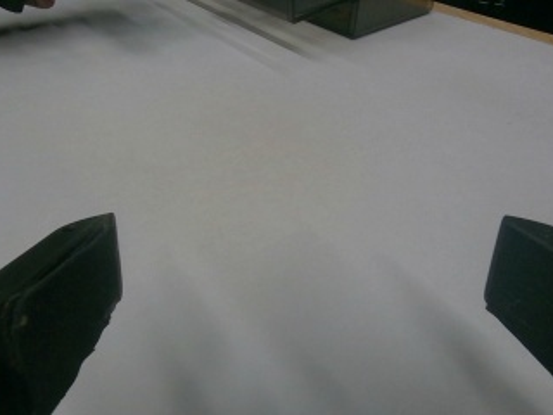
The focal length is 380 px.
How long would a straight line from the spot at (469, 393) to the spot at (329, 180) be?
A) 3.6 centimetres
B) 6.5 centimetres
C) 12.0 centimetres
D) 21.9 centimetres
C
I'd like to know the distance between the spot at (358, 130) and the spot at (211, 298).
A) 33.2 centimetres
B) 72.8 centimetres
C) 6.9 centimetres
D) 15.2 centimetres
D
Which has the lower depth value, the spot at (469, 393) or the spot at (534, 249)?
A) the spot at (469, 393)
B) the spot at (534, 249)
B
Seen from the camera, which is farther off, the spot at (211, 298) or the spot at (329, 180)?
A) the spot at (329, 180)
B) the spot at (211, 298)
A
Range to the spot at (341, 327)?
A) 8.4 centimetres
B) 15.0 centimetres
C) 4.7 centimetres
D) 2.7 centimetres
B
Find the depth of the spot at (204, 128).
A) 6.0 centimetres
B) 12.1 centimetres
C) 24.7 centimetres
D) 2.9 centimetres
C
What's the depth to the spot at (358, 130)?
A) 7.8 centimetres
B) 25.0 centimetres
C) 4.3 centimetres
D) 13.9 centimetres
B
The spot at (341, 327) to the spot at (204, 128), how far?
A) 15.7 centimetres
B) 42.7 centimetres
C) 70.2 centimetres
D) 25.9 centimetres
A
